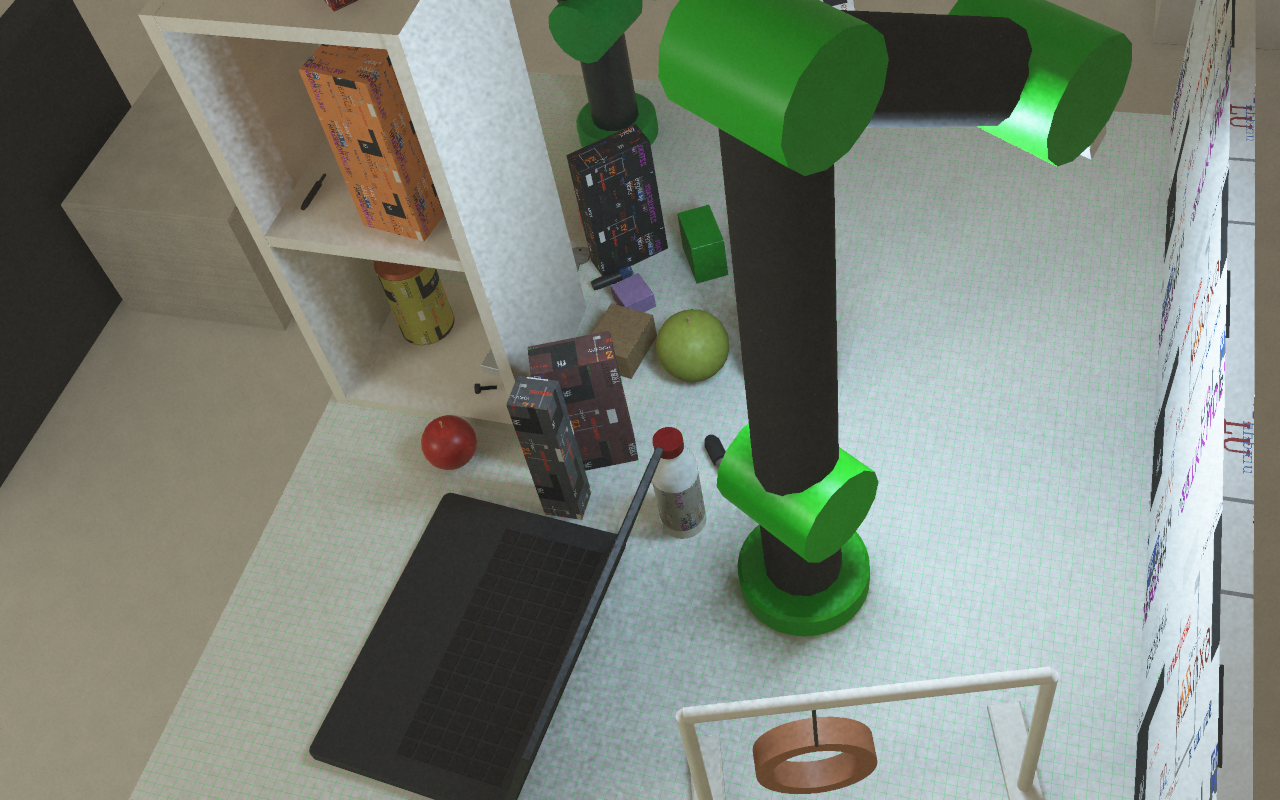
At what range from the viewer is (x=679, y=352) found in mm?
1474

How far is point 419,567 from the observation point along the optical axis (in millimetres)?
1409

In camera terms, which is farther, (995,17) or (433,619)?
(433,619)

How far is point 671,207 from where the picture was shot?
5.599 ft

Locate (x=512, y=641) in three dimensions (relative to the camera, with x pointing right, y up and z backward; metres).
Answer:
(-0.128, -0.242, -1.339)

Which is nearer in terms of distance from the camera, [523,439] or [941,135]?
[523,439]

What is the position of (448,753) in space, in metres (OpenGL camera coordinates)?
(-0.183, -0.338, -1.274)

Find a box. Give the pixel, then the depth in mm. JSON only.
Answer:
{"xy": [628, 336], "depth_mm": 1531}

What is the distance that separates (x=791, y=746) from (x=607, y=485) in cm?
43.8

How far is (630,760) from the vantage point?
125.9 cm

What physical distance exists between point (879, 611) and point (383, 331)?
0.691m

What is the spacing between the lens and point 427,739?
1.286m

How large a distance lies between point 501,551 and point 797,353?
512 millimetres

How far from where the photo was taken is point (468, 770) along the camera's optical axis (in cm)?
126.1

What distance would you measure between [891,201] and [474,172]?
61.9cm

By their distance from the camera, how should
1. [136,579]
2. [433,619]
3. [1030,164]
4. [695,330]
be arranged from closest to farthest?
1. [433,619]
2. [695,330]
3. [1030,164]
4. [136,579]

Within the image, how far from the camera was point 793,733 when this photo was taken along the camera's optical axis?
3.609ft

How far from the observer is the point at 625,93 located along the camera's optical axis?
5.647 ft
